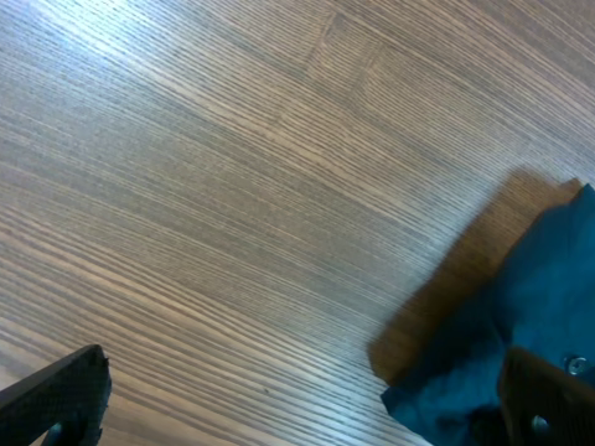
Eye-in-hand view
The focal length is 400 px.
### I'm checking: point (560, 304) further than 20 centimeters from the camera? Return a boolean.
true

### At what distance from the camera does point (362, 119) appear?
Point (362, 119) sits about 28.1 centimeters away.

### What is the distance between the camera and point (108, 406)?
Somewhere near 33.4 centimeters.

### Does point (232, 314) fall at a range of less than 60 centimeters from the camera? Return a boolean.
true

